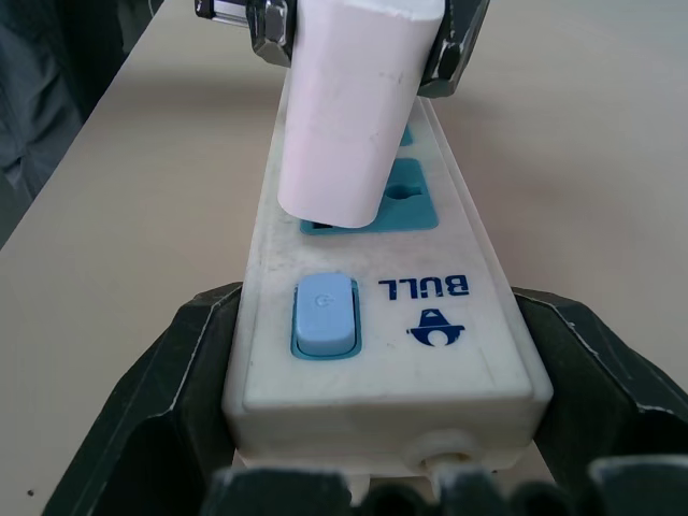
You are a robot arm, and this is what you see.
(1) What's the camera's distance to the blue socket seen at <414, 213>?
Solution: The blue socket seen at <414, 213> is at a depth of 10.1 cm.
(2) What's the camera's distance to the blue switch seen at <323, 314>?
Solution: The blue switch seen at <323, 314> is at a depth of 7.7 cm.
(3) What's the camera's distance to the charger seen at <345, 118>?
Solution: The charger seen at <345, 118> is at a depth of 7.6 cm.
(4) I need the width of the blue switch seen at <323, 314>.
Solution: The blue switch seen at <323, 314> is roughly 1.2 cm across.
